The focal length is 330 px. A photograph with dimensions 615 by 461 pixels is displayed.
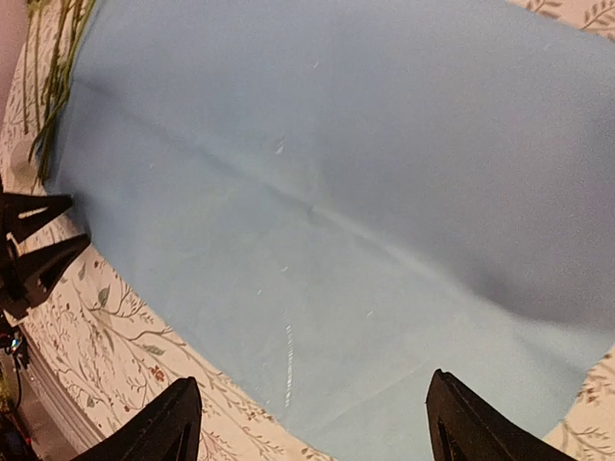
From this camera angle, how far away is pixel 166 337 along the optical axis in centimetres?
22.0

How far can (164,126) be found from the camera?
20.8 centimetres

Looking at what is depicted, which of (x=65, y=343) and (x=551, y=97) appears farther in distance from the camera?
(x=65, y=343)

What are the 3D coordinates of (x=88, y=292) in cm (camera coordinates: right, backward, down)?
(-21.5, -26.7, 6.2)

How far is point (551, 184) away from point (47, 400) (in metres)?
0.687

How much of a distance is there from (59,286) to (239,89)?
0.314 m

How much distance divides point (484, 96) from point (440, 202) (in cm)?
5.5

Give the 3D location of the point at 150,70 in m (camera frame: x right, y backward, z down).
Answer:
(-0.124, -0.215, -0.123)

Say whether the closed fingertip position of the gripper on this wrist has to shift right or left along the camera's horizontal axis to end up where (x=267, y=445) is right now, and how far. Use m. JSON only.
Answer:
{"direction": "left", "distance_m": 0.030}

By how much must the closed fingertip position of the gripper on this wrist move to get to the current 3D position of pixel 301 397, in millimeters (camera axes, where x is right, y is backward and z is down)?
(-6, -83, 47)

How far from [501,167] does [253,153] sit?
129 mm

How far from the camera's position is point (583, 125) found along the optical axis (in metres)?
0.109

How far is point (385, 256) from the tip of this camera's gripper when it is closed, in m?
0.079

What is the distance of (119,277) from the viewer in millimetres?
240

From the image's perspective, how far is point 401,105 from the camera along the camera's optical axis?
5.71 inches

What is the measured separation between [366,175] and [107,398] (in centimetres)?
34.5

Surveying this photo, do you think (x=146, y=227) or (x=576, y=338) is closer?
(x=576, y=338)

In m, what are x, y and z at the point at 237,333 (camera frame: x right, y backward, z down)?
(-0.044, -0.191, 0.064)

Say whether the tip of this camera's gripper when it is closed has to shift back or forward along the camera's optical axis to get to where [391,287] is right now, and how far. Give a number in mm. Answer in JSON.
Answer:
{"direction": "forward", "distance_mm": 59}

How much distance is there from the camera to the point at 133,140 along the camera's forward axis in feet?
0.735

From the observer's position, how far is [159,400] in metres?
0.076

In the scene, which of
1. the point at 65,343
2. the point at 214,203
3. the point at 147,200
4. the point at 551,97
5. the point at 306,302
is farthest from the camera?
the point at 65,343

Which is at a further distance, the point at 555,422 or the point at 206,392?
the point at 206,392

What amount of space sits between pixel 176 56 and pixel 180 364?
0.743ft

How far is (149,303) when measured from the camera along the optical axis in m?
0.225

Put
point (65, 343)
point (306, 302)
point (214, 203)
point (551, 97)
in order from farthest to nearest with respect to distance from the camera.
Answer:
point (65, 343) → point (214, 203) → point (306, 302) → point (551, 97)

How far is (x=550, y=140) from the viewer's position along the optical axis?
11.7cm
